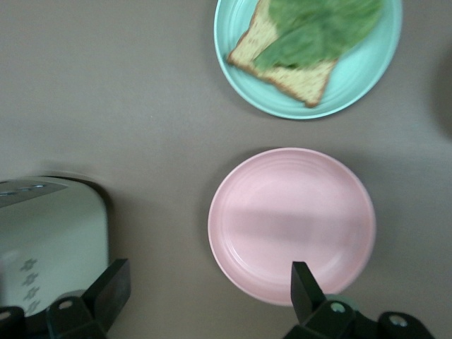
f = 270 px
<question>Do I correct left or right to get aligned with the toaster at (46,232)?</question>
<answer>left</answer>
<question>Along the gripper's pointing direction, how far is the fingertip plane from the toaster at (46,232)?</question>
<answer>91 millimeters</answer>
